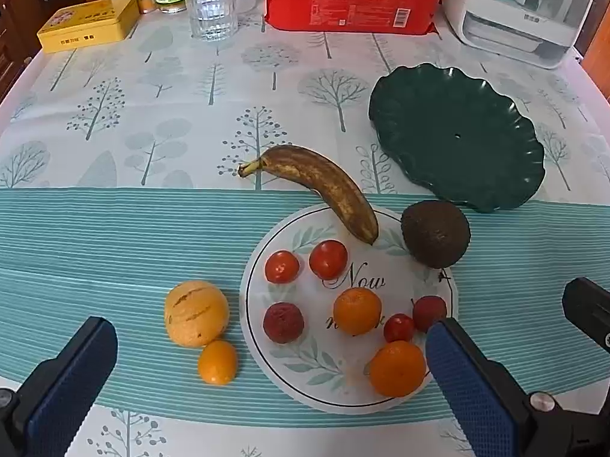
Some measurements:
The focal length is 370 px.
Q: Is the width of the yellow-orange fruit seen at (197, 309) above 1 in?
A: Yes.
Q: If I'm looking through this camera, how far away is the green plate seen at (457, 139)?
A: 16.2 in.
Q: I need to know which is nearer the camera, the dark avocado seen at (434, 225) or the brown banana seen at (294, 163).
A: The dark avocado.
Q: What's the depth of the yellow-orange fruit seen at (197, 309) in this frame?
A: 10.6 in.
